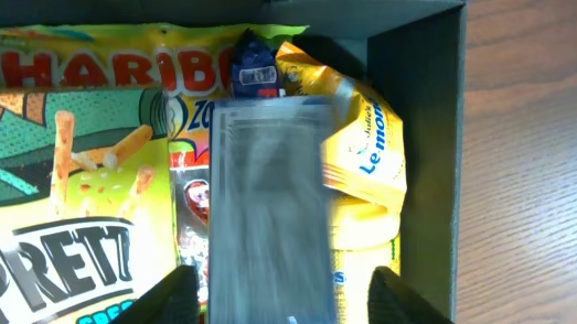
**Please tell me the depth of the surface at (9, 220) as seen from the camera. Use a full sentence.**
As far as I can tell, the surface at (9, 220) is 11.9 centimeters from the camera.

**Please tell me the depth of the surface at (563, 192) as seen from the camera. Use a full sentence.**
As far as I can tell, the surface at (563, 192) is 27.1 centimeters from the camera.

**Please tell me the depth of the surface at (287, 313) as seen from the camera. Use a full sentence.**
As far as I can tell, the surface at (287, 313) is 12.4 centimeters from the camera.

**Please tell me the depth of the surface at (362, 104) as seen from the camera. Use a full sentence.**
As far as I can tell, the surface at (362, 104) is 15.1 centimeters from the camera.

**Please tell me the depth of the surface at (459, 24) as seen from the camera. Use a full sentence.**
As far as I can tell, the surface at (459, 24) is 13.9 centimeters from the camera.

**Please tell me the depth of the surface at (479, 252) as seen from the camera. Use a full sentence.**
As far as I can tell, the surface at (479, 252) is 25.7 centimeters from the camera.

